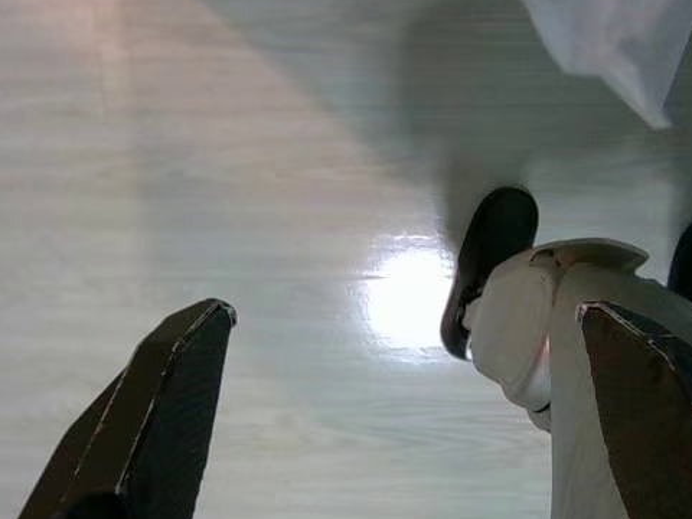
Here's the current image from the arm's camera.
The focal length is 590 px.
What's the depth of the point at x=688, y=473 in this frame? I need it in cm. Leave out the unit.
7.4
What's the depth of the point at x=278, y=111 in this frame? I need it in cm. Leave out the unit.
60.4
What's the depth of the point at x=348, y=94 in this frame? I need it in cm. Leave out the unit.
58.8
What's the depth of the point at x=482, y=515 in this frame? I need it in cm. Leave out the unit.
68.6
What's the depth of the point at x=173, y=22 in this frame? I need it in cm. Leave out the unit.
60.3
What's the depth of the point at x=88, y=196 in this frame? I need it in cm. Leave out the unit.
65.3
